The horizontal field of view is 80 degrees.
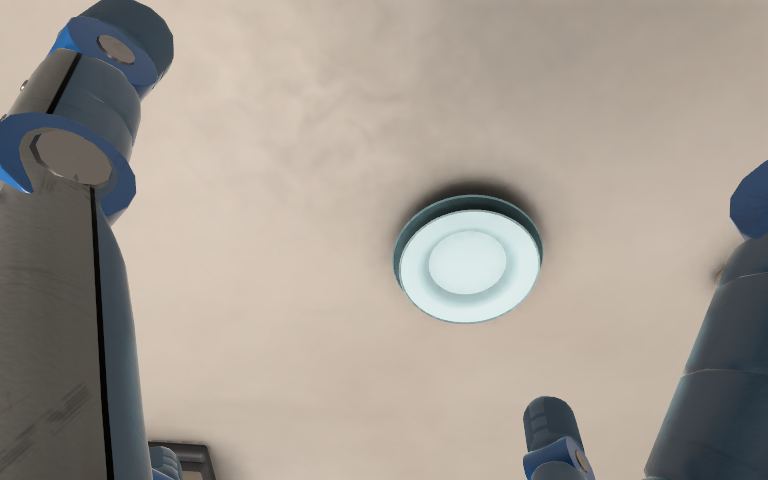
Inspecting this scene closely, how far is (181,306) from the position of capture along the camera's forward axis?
1.311 ft

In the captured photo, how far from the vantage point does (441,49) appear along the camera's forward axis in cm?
28.0

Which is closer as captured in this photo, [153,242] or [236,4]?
[236,4]

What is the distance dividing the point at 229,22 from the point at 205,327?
0.849 ft

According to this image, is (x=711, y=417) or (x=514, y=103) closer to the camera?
(x=711, y=417)

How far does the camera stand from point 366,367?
43.0 cm

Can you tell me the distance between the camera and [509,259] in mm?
329

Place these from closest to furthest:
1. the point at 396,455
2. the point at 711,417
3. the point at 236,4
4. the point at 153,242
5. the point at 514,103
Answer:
1. the point at 711,417
2. the point at 236,4
3. the point at 514,103
4. the point at 153,242
5. the point at 396,455

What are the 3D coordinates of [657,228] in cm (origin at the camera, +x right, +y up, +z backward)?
(20.3, 0.9, -33.9)

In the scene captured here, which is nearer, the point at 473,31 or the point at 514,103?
the point at 473,31

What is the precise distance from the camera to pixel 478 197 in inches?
12.19

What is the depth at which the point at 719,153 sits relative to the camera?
0.307 metres

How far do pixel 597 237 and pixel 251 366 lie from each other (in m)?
0.326

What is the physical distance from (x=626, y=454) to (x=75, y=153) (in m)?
0.568

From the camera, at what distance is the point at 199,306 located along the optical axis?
399 mm

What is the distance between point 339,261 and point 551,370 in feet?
0.733

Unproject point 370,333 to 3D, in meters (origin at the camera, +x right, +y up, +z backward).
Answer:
(-0.012, -0.083, -0.407)

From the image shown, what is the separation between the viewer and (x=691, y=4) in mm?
261

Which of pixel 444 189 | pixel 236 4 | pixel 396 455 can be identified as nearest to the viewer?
pixel 236 4

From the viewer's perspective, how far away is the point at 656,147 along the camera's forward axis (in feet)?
1.006

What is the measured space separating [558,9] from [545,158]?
0.302 feet

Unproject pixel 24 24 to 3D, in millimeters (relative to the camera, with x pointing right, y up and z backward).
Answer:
(-222, 133, -282)

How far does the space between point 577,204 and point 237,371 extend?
13.32 inches
